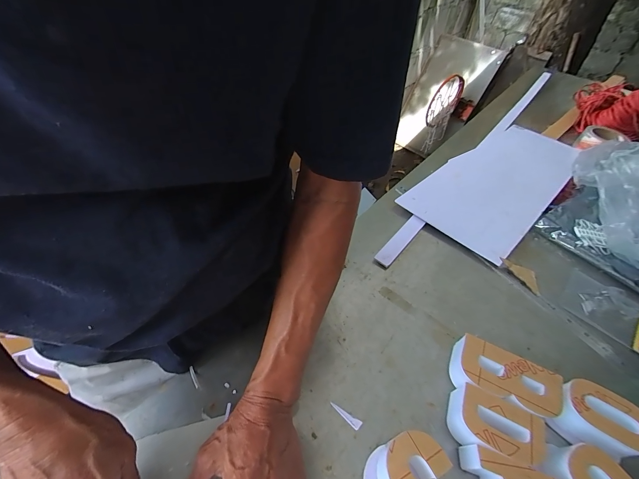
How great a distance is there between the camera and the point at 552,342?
418 millimetres

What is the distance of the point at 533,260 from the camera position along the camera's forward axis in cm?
55.8

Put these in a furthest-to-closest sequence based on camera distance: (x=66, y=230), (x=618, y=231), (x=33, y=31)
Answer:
(x=618, y=231) → (x=66, y=230) → (x=33, y=31)

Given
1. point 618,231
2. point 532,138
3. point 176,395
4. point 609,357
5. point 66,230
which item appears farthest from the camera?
point 532,138

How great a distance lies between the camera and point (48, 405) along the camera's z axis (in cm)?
21.4

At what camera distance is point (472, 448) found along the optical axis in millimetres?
296

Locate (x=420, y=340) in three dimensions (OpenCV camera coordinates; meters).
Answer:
(0.142, 0.142, 0.401)

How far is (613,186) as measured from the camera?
1.889 feet

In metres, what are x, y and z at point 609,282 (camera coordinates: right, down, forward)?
(0.501, 0.074, 0.497)

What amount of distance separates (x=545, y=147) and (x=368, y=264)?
2.078ft

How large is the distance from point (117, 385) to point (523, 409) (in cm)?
50.6

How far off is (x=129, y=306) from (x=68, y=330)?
0.157ft

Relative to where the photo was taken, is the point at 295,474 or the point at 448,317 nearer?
the point at 295,474

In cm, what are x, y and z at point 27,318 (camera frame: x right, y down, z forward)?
(-20.9, 5.6, 20.5)

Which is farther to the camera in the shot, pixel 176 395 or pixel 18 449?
pixel 176 395

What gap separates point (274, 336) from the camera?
303 millimetres

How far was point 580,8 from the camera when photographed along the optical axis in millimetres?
1360

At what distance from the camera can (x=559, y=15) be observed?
143.1 centimetres

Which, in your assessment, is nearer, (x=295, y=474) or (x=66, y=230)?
(x=66, y=230)

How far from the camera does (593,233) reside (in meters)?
0.559

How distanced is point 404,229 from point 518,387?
0.295m

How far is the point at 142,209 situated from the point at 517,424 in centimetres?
41.3

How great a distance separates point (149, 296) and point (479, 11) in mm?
2724
